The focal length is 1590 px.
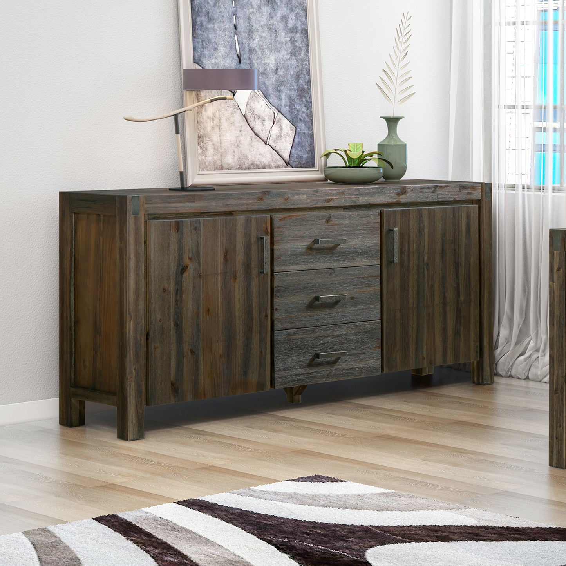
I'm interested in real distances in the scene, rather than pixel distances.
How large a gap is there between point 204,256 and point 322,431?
751 millimetres

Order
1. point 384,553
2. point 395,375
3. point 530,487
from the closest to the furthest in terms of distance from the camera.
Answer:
1. point 384,553
2. point 530,487
3. point 395,375

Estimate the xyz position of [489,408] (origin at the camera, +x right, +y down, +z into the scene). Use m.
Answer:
(0.81, 0.49, 6.24)

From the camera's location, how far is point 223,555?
3.62 m

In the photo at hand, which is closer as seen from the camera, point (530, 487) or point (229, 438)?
point (530, 487)

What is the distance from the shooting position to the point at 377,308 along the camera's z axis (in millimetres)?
6374

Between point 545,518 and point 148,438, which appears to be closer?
point 545,518

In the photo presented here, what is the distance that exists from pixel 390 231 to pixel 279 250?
2.06 feet

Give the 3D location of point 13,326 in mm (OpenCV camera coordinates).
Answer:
(-1001, 161, 5881)

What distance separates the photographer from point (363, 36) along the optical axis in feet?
24.2

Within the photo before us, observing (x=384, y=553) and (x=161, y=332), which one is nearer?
(x=384, y=553)

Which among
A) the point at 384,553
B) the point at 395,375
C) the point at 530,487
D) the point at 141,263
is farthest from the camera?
the point at 395,375

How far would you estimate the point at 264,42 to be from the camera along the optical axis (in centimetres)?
670

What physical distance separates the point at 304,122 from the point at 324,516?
125 inches

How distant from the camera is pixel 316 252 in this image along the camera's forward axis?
239 inches

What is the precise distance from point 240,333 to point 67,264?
686 mm

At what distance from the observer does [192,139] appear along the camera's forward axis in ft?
21.0

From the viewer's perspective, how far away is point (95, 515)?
4.10m

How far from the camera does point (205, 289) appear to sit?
5.69 meters

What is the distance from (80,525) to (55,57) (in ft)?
8.13

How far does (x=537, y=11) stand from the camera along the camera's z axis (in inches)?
276

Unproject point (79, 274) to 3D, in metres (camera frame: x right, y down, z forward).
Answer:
(-0.75, -0.03, 5.82)

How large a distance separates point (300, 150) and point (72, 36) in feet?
4.32
